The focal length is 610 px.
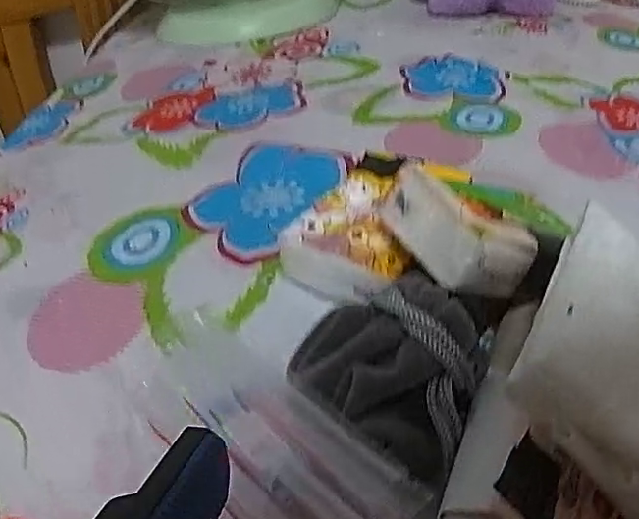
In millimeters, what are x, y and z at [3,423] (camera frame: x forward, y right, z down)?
(200, -122, 59)

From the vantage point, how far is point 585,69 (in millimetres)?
395

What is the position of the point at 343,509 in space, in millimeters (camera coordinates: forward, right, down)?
(142, 4, 62)

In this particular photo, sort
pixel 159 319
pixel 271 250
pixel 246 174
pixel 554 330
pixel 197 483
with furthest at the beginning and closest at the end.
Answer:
pixel 246 174 > pixel 271 250 > pixel 159 319 > pixel 554 330 > pixel 197 483

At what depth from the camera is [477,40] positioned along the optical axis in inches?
17.73

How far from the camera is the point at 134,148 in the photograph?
1.158ft

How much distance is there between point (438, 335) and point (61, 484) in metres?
0.133

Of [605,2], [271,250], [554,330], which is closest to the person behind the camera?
[554,330]

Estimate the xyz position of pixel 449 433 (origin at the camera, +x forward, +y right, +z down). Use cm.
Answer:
(15.6, 3.4, 4.7)

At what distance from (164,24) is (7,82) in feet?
0.987

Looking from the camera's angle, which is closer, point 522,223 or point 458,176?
point 522,223

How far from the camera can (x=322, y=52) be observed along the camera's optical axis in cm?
45.0

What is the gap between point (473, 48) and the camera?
43.4cm

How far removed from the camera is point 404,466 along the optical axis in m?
0.146

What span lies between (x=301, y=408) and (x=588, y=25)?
47.4 centimetres

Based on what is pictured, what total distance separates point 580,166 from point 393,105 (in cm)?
12.4

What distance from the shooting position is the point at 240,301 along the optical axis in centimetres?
23.8

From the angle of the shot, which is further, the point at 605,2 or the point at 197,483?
the point at 605,2

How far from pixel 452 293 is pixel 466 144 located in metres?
0.162

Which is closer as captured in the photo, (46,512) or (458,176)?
(46,512)

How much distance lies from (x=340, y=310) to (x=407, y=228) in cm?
3.9

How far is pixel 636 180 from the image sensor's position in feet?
0.907

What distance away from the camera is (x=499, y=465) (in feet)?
0.423
